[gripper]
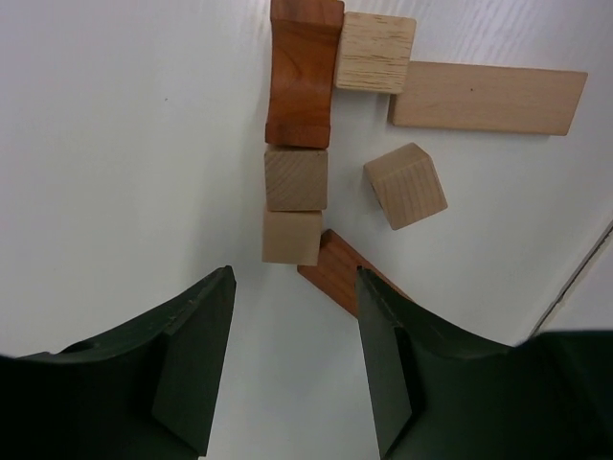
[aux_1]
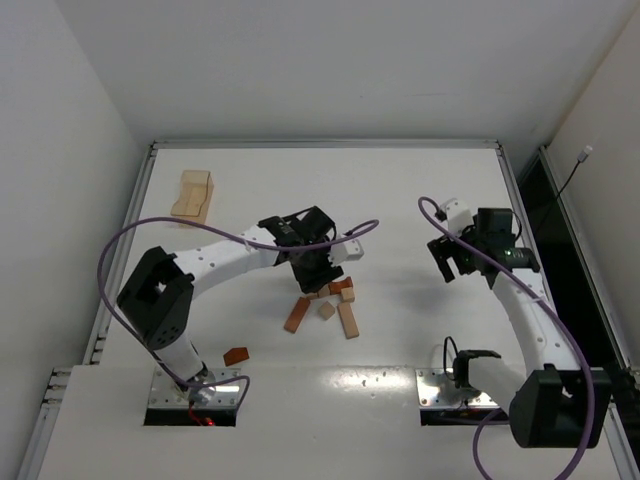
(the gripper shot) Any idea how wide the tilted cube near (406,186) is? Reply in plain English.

Looks like 1.2 in.

